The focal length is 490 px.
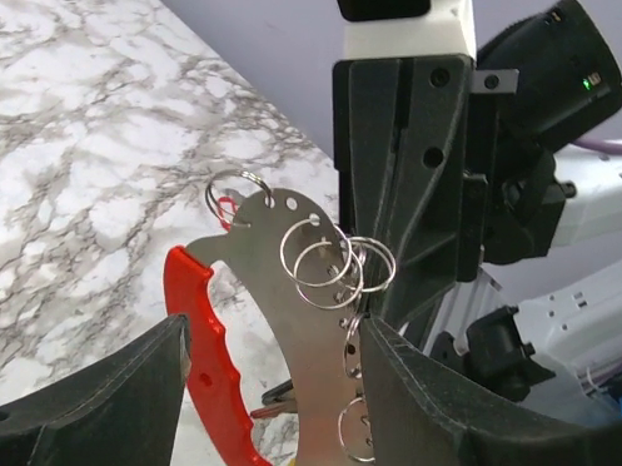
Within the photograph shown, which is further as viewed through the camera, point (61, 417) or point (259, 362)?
point (259, 362)

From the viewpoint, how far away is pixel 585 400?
2.561 ft

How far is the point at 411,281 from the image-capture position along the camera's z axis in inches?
8.24

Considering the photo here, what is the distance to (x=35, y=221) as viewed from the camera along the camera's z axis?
0.441 meters

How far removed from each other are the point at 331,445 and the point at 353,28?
18.0cm

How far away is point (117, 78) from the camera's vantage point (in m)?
0.630

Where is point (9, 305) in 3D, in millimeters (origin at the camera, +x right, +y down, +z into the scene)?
(-244, 58, 382)

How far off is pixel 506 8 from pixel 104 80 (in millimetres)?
525

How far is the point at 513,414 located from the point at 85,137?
55.8 centimetres

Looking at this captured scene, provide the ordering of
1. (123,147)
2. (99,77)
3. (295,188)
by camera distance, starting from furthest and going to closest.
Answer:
1. (295,188)
2. (99,77)
3. (123,147)

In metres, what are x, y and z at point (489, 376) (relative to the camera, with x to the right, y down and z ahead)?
(0.186, 0.150, 0.507)

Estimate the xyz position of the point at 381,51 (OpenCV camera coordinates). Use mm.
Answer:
(31, -80, 224)

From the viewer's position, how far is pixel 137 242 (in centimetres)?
49.1

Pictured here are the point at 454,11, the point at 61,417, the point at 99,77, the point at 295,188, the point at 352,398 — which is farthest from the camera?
the point at 295,188

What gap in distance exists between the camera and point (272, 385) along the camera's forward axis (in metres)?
0.475

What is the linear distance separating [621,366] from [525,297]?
0.176 m

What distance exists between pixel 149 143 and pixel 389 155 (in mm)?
453

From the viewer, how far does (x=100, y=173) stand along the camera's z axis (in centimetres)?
52.0

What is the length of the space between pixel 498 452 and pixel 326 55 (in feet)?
2.592

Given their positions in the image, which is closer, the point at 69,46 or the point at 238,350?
the point at 238,350

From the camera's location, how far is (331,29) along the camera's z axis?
76.2cm

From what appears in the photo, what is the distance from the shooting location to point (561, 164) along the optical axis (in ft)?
1.108
